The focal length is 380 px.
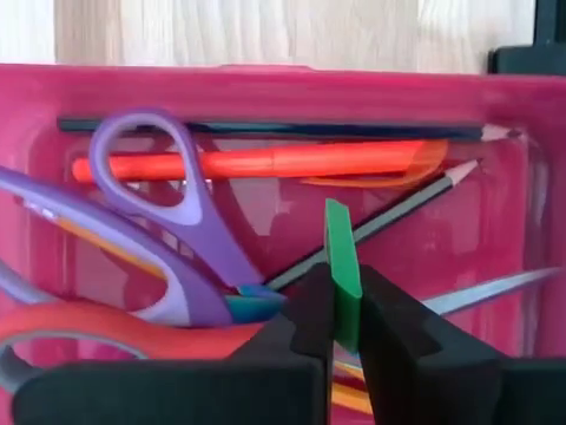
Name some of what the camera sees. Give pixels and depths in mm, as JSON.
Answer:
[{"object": "thin green strip", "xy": [337, 255], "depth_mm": 99}, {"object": "orange pen", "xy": [260, 159], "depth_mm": 139}]

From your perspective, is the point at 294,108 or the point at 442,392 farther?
the point at 294,108

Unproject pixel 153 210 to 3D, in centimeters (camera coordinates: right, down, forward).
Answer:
(-4.2, -0.1, 12.8)

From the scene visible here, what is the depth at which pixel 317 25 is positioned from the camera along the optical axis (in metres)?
0.15

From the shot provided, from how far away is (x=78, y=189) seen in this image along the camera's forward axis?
0.16 metres

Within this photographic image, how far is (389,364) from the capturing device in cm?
6.9

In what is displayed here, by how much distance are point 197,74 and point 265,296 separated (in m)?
0.07

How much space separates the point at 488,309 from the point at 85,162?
0.17 meters

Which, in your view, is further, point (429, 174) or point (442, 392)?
point (429, 174)

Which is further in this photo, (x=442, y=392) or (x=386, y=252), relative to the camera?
(x=386, y=252)

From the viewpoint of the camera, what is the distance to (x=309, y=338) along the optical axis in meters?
0.06

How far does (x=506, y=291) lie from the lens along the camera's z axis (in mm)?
137

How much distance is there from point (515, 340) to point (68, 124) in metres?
0.19

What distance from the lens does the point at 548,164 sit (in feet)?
0.45

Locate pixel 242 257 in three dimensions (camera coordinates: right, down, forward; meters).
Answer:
(-0.013, 0.015, 0.129)

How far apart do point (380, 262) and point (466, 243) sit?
1.37 inches

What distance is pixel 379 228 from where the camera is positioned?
0.14 metres

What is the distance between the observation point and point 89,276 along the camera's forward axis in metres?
0.16
